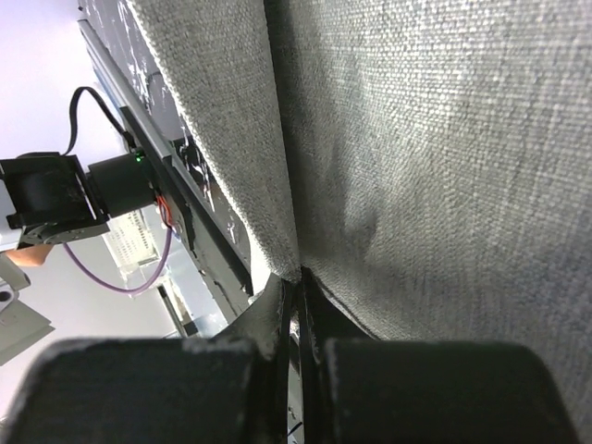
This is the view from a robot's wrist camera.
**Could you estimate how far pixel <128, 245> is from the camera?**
0.921 metres.

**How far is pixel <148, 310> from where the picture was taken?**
1.750 metres.

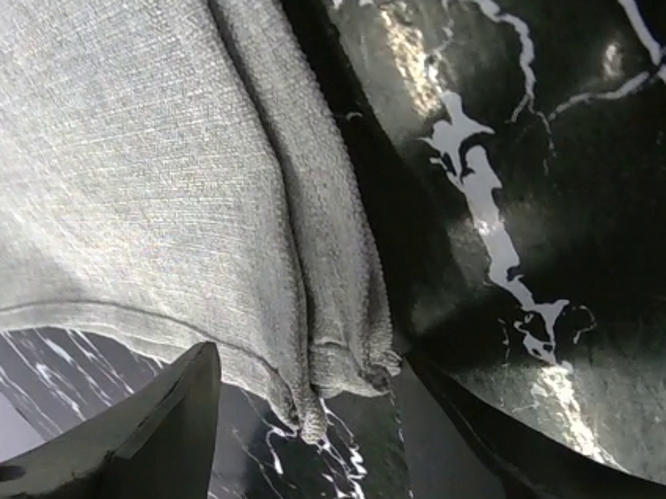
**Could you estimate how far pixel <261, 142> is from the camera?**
0.122 metres.

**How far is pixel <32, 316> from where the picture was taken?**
0.272 metres.

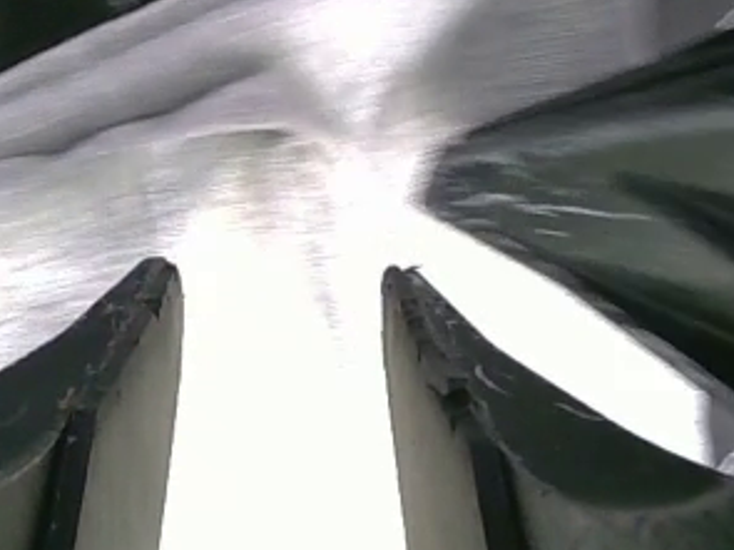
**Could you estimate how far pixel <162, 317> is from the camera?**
0.121 metres.

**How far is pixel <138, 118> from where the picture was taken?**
0.171 metres.

